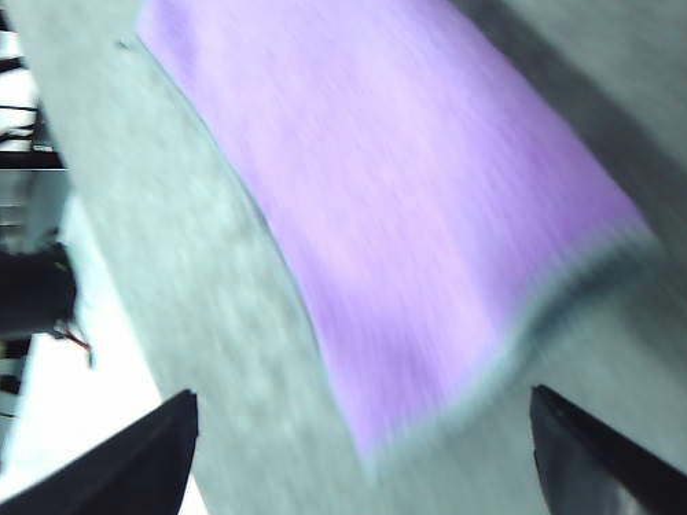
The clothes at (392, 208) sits 182 millimetres from the camera.
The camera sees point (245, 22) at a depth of 237 millimetres.
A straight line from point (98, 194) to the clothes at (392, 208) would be 281 millimetres long.
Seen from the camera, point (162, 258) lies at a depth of 336 millimetres.
